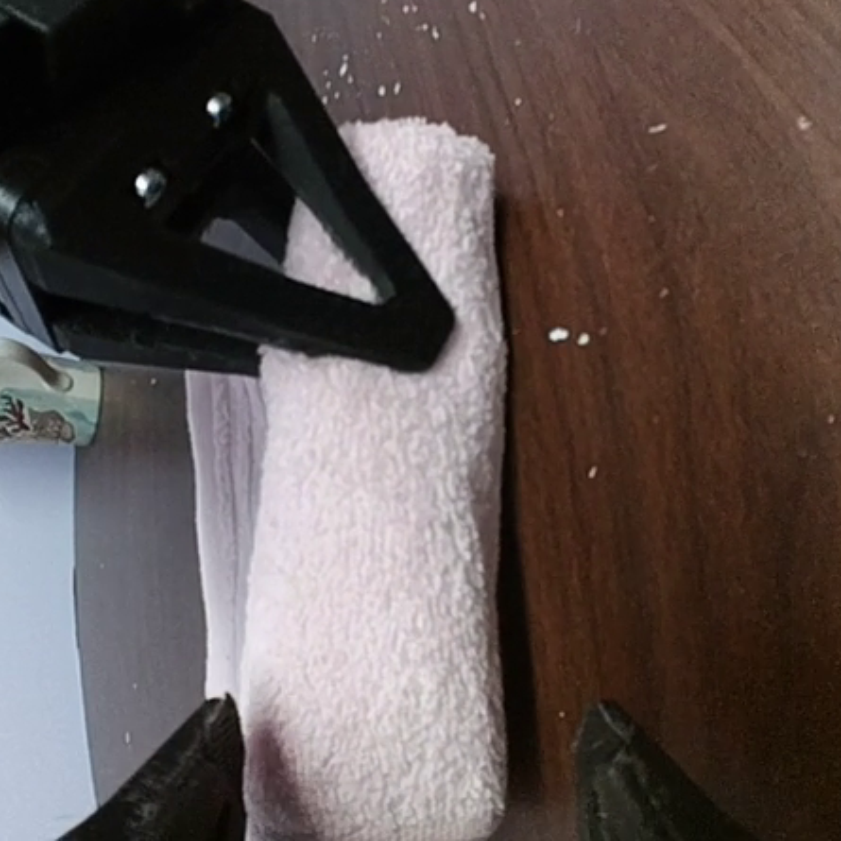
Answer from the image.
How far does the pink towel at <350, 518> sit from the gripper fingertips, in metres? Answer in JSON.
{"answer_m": 0.041}

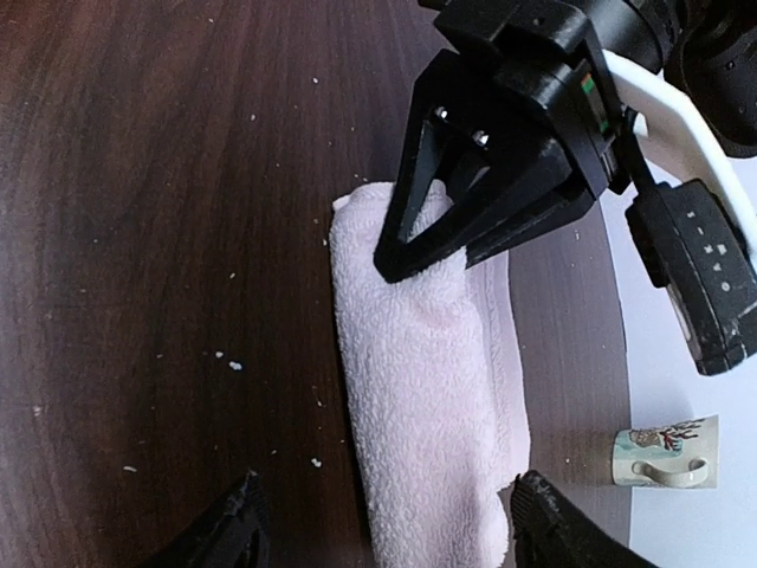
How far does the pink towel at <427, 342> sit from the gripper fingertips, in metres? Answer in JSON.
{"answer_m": 0.057}

